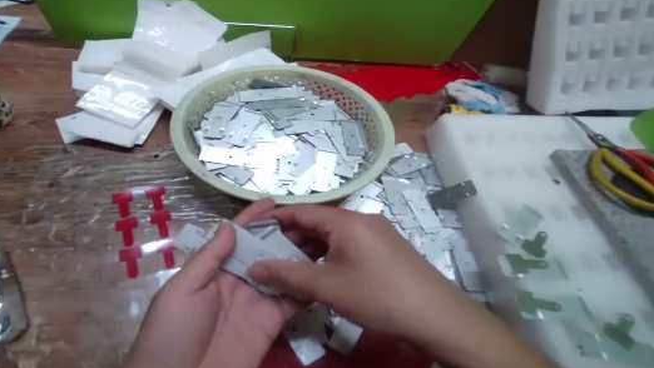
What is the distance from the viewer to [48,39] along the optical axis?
0.52m

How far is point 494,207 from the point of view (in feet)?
1.44

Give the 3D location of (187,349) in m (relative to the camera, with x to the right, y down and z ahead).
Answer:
(-0.078, 0.117, 0.240)

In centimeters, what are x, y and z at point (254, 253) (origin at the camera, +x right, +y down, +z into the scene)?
(-5.1, 6.2, 28.8)

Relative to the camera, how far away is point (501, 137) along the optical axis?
0.49 metres

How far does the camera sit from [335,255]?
249 millimetres

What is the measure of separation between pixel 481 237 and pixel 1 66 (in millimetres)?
671

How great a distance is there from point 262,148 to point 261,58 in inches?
7.84

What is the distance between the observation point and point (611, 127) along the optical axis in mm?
544

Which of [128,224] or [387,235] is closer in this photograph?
[387,235]

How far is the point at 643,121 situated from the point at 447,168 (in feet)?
0.83

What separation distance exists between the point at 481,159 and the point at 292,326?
30.0 centimetres

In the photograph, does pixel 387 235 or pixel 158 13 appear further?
pixel 158 13

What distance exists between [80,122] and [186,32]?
0.20 metres

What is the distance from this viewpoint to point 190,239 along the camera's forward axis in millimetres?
282

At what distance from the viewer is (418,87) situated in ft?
2.03

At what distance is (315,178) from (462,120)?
22.1 centimetres

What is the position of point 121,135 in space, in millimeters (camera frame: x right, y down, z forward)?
(-242, -73, 439)

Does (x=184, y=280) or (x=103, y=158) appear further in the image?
(x=103, y=158)

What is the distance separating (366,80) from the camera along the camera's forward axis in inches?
23.64

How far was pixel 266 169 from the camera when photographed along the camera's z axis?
41.6cm
